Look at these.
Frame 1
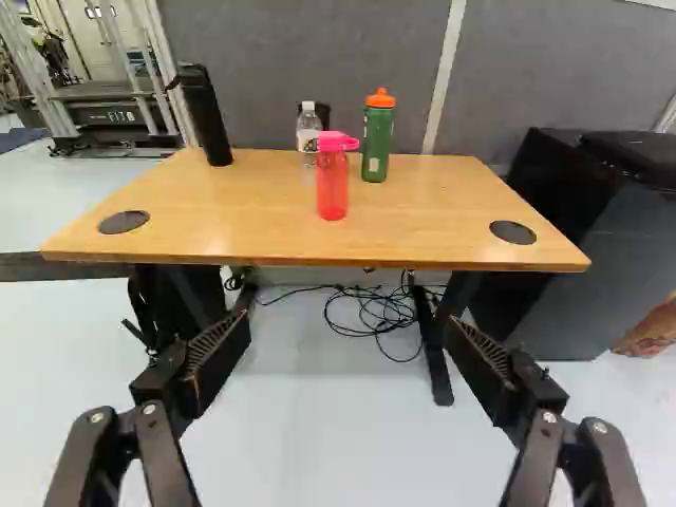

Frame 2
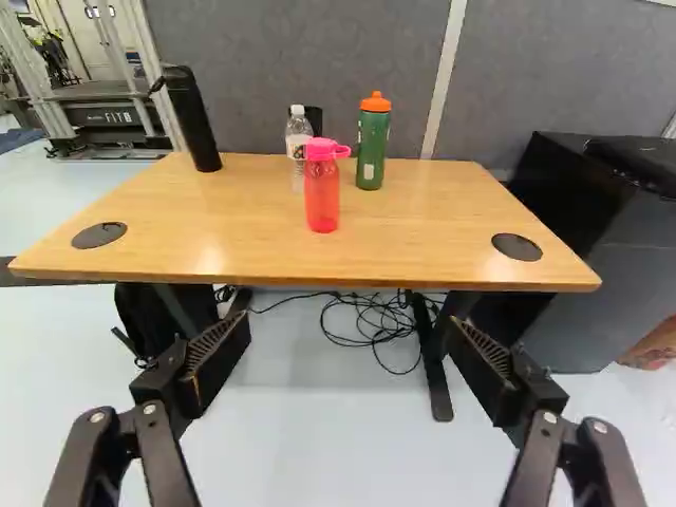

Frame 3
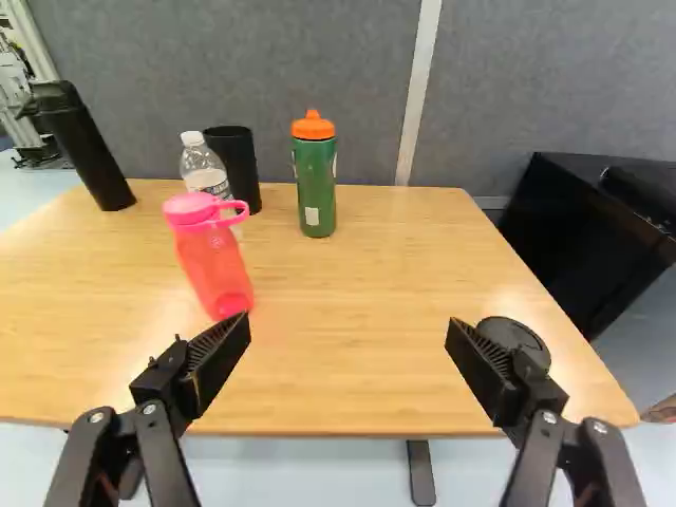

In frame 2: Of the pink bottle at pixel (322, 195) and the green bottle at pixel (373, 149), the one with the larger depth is the green bottle.
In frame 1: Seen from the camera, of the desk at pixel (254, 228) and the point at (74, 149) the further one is the point at (74, 149).
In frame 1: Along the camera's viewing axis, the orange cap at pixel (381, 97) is 59.6 cm out.
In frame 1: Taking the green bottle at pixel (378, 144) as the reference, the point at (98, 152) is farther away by 208.7 cm.
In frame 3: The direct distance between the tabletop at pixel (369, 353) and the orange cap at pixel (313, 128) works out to 33.7 cm.
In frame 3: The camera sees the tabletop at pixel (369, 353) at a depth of 32.1 cm.
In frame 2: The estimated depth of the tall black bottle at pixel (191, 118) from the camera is 64.3 cm.
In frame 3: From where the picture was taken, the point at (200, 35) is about 52.3 cm away.
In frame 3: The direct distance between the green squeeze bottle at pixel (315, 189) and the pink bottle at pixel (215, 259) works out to 22.2 cm.
